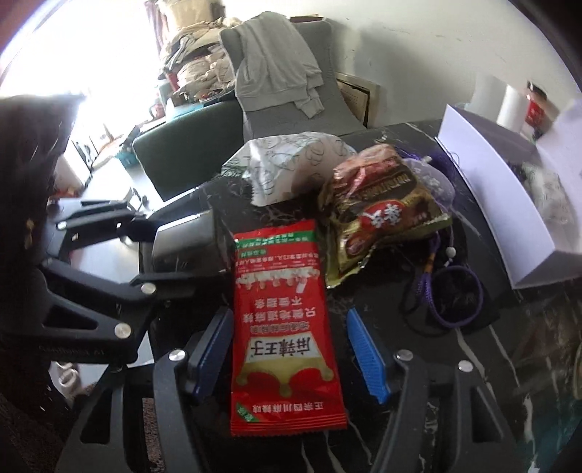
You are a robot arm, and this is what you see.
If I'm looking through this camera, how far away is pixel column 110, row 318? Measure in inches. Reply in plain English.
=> The camera is separated from pixel column 110, row 318 by 2.5in.
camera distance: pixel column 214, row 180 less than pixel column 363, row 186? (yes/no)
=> no
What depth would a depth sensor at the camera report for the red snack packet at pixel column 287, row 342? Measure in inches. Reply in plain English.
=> Seen from the camera, the red snack packet at pixel column 287, row 342 lies at a depth of 4.4in.
